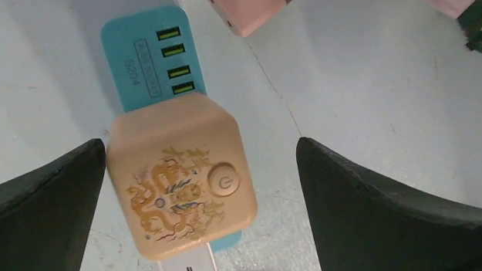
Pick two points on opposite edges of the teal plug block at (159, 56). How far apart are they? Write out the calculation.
True size ≈ 4.7 cm
Edges: (111, 69), (194, 47)
Size in pixels = √((194 - 111)² + (69 - 47)²) = 86 px
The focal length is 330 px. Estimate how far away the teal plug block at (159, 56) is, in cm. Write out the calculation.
Distance = focal length × true size / size in pixels = 330 × 4.7 / 86 = 18.0 cm
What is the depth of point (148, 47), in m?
0.18
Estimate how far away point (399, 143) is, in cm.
25.5
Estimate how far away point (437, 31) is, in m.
0.24
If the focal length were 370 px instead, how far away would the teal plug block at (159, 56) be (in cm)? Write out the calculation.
Distance = focal length × true size / size in pixels = 370 × 4.7 / 86 = 20.2 cm
